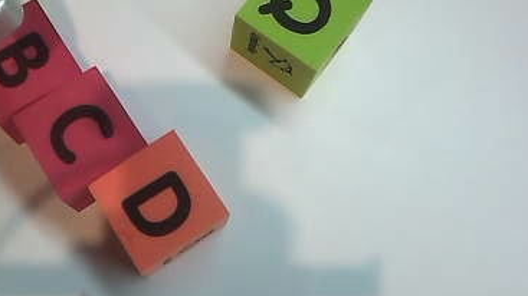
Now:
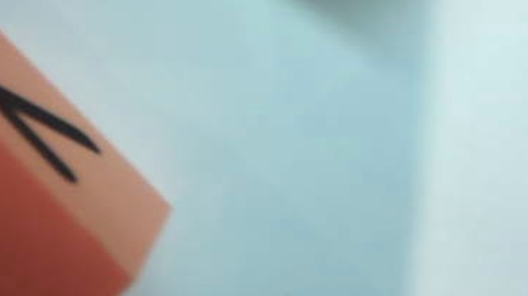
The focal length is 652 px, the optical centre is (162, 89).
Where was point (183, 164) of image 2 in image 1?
[211, 157]
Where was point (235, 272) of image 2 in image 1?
[226, 194]
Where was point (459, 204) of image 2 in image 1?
[303, 176]
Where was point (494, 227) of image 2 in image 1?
[313, 185]
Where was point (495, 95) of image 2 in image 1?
[315, 142]
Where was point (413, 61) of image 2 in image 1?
[289, 128]
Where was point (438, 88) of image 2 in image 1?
[297, 138]
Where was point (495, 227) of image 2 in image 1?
[314, 185]
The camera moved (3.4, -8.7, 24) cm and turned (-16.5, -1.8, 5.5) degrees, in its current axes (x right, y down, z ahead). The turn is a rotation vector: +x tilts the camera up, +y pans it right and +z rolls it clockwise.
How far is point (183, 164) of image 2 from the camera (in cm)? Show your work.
Same point in image 1: (211, 157)
Lens distortion: small
With the camera's turn undone = (211, 157) rotated by (16.5, 1.8, -5.5) degrees = (230, -38)
Parallax in y = -38 - 164 = -202 px
Pixels from centre = -38 - 89 = -127 px
Depth = (focal length * move down - pixels from centre * move ahead) / parallax = (652 * (-8.7) - (-127) * 24) / (-202) = (-5672.4 - (-3048)) / (-202) = -2624.4 / (-202) = 13.0 cm
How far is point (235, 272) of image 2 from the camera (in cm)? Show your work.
Same point in image 1: (226, 194)
Lens distortion: small
With the camera's turn undone = (226, 194) rotated by (16.5, 1.8, -5.5) degrees = (247, -2)
Parallax in y = -2 - 272 = -274 px
Pixels from centre = -2 - 89 = -91 px
Depth = (focal length * move down - pixels from centre * move ahead) / parallax = (652 * (-8.7) - (-91) * 24) / (-274) = (-5672.4 - (-2184)) / (-274) = -3488.4 / (-274) = 12.7 cm
